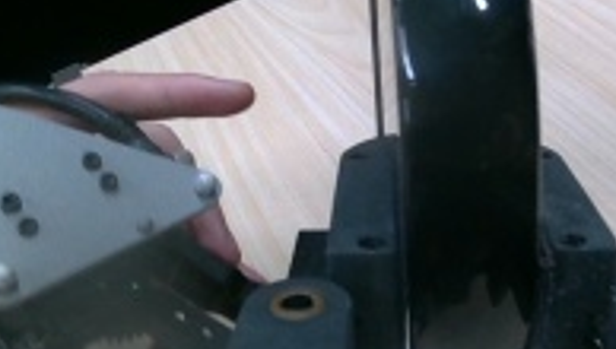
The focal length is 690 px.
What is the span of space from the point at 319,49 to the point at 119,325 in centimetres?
27.1

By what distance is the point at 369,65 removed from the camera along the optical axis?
1.362 ft

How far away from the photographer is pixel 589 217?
0.081 metres

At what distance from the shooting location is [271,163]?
0.377 meters

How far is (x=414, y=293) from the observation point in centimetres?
7.9

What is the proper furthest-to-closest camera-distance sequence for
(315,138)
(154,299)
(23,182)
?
(315,138), (154,299), (23,182)

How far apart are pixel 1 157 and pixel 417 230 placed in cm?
12.4

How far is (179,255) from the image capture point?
0.225 metres

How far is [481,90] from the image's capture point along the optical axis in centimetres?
7.1

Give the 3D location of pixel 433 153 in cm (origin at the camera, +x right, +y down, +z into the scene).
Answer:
(1.4, -0.2, 7.3)

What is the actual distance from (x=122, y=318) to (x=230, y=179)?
6.64 inches

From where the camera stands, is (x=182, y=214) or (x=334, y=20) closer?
(x=182, y=214)

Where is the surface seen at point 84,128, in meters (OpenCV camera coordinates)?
(-0.062, -0.013, 0.203)

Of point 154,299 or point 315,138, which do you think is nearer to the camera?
point 154,299

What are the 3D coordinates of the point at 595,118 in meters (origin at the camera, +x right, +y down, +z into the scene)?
(0.141, -0.027, 0.325)

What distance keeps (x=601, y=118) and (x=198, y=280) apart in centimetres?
21.2

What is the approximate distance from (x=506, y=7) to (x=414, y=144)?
17 millimetres

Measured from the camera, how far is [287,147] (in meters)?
0.382

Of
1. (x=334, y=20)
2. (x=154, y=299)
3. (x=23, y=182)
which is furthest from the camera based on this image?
(x=334, y=20)

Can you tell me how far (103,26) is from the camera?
3.021 feet

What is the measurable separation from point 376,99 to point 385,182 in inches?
11.65

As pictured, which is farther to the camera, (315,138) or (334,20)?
(334,20)

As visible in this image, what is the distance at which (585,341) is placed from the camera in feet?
0.253
